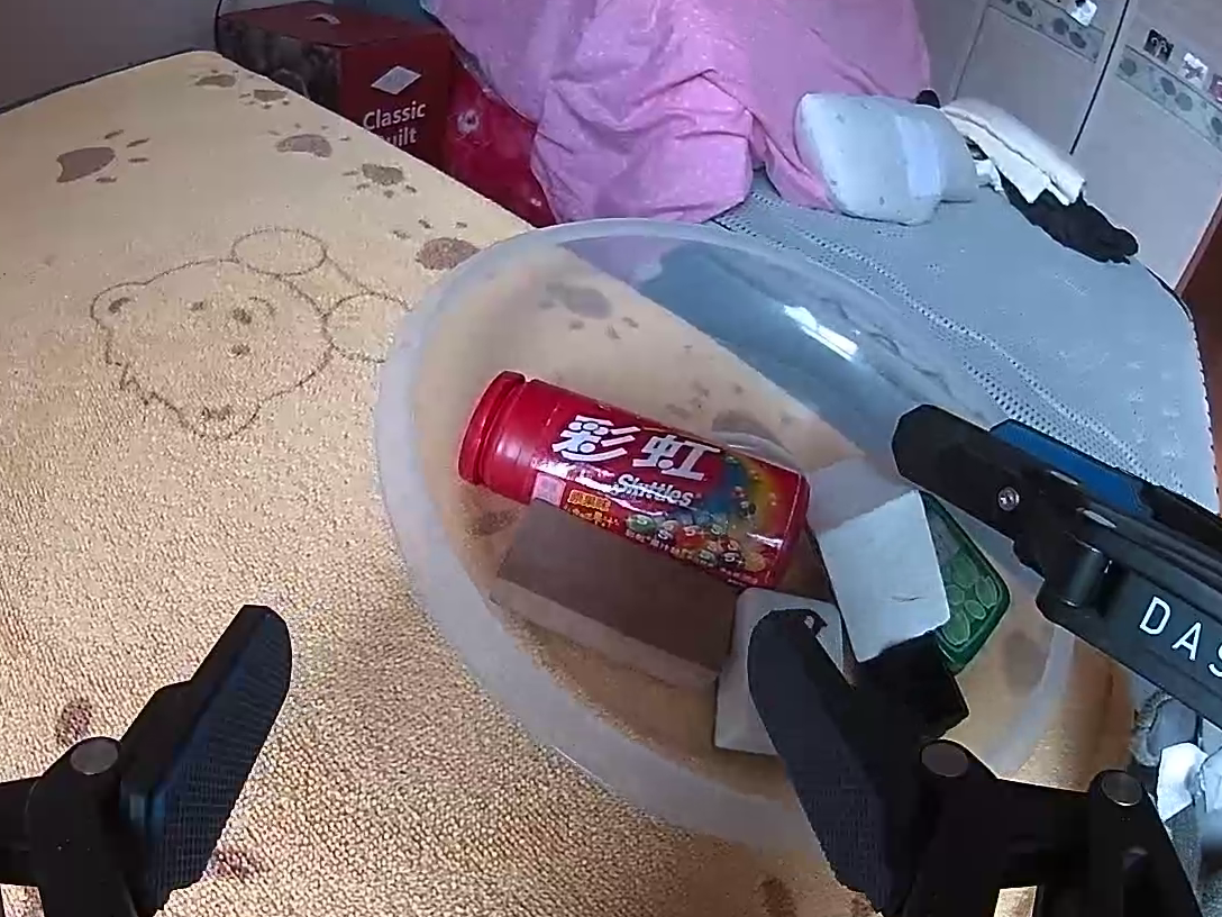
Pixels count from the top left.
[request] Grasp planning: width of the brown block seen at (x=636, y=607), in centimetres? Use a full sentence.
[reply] The brown block seen at (x=636, y=607) has a width of 3 centimetres.
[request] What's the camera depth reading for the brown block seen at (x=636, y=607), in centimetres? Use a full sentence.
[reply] The estimated depth of the brown block seen at (x=636, y=607) from the camera is 16 centimetres.
